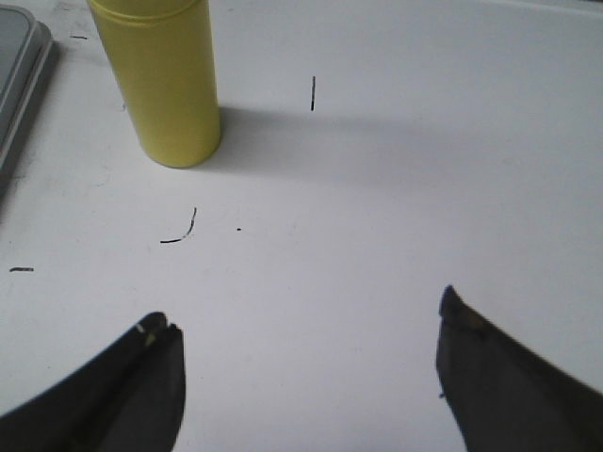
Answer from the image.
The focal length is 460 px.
Q: Depth-wise, how much farther is pixel (451, 233) than the bottle @ (168, 80)? Measure in cm. Format: JSON
A: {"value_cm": 8.3}
Q: Based on this photo, what's the distance between the bottle @ (168, 80) and pixel (49, 111)? Measure in cm. Format: JSON
A: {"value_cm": 15.4}
Q: Please report the distance between the lens and pixel (69, 379). Measure in cm. Format: JSON
A: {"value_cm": 8.2}
Q: I want to know how far pixel (318, 296) is from the camera. Measure in cm. Format: JSON
A: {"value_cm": 32.9}
Q: Along the viewing direction, how far away is pixel (49, 111)? Measure in cm. Format: JSON
A: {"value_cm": 37.4}
Q: How far from the camera would you say pixel (35, 338) is? Measure in cm. Format: JSON
A: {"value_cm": 30.0}
